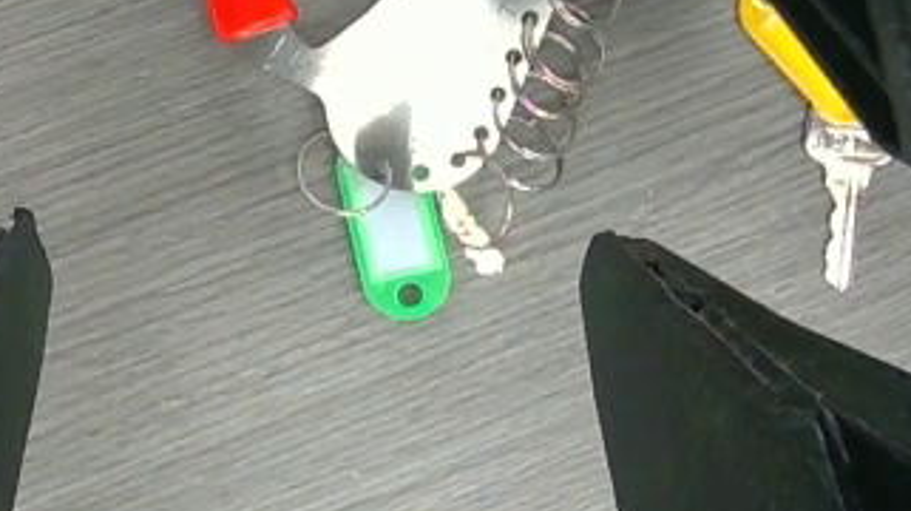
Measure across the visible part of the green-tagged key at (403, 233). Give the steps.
True size ≈ 2.2 cm
Edge pixels: (351, 246), (440, 225)
Apparent size = √((440 - 351)² + (246 - 225)²) = 91 px
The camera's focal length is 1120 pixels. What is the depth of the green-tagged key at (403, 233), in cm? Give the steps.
Depth = focal length × true size / apparent size = 1120 × 2.2 / 91 = 27.1 cm
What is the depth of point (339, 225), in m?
0.276
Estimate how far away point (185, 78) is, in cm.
26.9
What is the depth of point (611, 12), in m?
0.280
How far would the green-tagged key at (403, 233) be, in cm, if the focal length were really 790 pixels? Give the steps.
Depth = focal length × true size / apparent size = 790 × 2.2 / 91 = 19.1 cm
